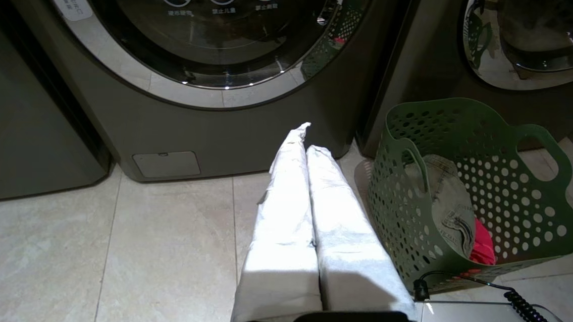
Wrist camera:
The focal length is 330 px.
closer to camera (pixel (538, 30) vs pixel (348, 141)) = pixel (538, 30)
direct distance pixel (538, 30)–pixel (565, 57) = 5.6in
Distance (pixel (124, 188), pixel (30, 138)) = 11.6in
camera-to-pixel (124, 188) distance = 39.8in
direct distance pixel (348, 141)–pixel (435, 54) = 14.4in
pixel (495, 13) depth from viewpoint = 26.9in
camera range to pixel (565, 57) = 32.2in
